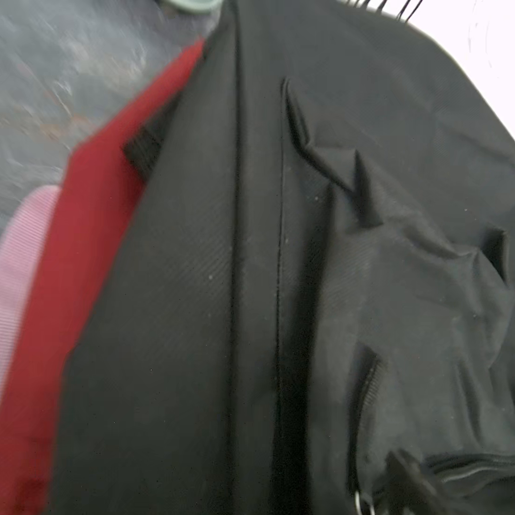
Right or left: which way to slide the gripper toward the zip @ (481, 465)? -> Right
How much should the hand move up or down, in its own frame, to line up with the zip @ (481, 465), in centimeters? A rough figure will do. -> Down 7 cm
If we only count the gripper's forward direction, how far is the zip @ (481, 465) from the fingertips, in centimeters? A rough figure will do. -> 5 cm
